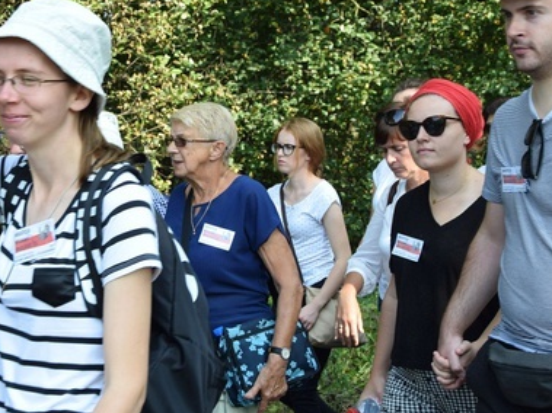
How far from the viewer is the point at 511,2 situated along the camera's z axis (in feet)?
11.0

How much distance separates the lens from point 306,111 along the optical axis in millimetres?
15080

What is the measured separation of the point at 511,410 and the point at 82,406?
1.63m

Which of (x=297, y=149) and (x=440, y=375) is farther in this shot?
(x=297, y=149)

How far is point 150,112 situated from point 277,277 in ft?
25.2

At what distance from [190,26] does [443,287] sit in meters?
9.12

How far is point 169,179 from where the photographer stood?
41.8ft

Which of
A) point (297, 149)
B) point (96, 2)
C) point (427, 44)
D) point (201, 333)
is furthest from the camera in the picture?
point (427, 44)

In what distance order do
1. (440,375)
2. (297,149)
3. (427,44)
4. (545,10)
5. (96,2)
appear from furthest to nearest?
(427,44)
(96,2)
(297,149)
(440,375)
(545,10)

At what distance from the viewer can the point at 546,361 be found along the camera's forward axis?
130 inches

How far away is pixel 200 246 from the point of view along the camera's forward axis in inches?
181

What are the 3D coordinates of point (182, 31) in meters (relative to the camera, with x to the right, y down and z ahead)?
(-1.04, -1.96, 12.76)

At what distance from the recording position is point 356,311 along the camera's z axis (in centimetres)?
541

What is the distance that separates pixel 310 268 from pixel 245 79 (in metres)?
8.78

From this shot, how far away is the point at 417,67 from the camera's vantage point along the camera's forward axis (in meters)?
14.8

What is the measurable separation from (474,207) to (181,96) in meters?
8.13

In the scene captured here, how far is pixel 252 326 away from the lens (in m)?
4.62

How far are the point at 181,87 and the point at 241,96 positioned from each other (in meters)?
2.40

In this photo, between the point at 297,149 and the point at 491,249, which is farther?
the point at 297,149

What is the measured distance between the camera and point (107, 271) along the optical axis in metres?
2.18

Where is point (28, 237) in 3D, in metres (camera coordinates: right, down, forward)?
(-0.50, 0.06, 2.29)

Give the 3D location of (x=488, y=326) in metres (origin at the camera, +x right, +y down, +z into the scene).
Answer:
(0.79, 0.44, 4.36)
